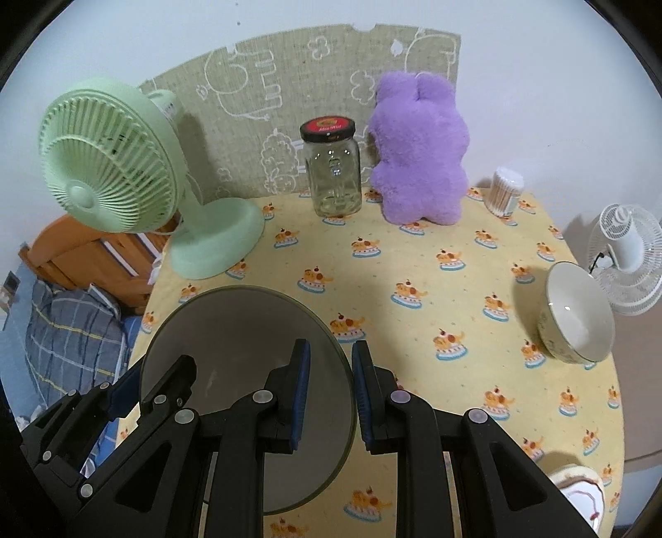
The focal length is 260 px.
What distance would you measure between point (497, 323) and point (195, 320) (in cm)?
30.3

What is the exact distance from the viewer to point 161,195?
20.2 cm

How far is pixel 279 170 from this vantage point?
40.2 centimetres

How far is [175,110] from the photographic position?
0.233 metres

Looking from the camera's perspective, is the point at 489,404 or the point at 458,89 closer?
the point at 489,404

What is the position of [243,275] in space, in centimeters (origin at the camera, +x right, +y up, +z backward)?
(-11.7, 1.2, -33.5)

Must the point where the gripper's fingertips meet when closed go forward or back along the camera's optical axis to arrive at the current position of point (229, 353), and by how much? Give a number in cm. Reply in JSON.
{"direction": "forward", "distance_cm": 2.1}

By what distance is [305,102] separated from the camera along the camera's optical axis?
0.996ft

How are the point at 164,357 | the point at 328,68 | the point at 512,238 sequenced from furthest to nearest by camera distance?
1. the point at 512,238
2. the point at 328,68
3. the point at 164,357

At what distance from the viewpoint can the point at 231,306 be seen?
5.71 inches

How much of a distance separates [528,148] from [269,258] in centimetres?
50.8

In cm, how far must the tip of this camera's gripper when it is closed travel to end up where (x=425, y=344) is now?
16.2

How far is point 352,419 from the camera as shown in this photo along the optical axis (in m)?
0.102

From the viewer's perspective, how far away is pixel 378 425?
0.230 ft

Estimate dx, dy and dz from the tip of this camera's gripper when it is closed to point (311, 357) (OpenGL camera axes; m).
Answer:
(-0.010, -0.002, -0.001)

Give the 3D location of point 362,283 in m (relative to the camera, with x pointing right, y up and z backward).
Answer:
(0.040, 0.000, -0.306)

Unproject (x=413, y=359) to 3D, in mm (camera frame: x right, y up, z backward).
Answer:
(87, -79, -246)

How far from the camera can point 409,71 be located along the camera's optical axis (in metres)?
0.253

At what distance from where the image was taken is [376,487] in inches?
6.96

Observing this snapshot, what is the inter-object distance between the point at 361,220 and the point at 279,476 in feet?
1.104

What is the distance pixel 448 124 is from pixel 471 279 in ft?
0.664

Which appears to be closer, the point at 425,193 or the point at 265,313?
the point at 265,313

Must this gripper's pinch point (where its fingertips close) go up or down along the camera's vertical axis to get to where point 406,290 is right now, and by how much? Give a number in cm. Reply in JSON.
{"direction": "up", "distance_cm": 2.8}

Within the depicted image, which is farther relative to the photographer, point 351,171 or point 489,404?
point 351,171

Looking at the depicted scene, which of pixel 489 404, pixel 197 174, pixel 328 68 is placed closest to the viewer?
pixel 489 404

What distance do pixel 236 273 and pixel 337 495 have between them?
0.298 metres

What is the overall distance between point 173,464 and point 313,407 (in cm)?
8.7
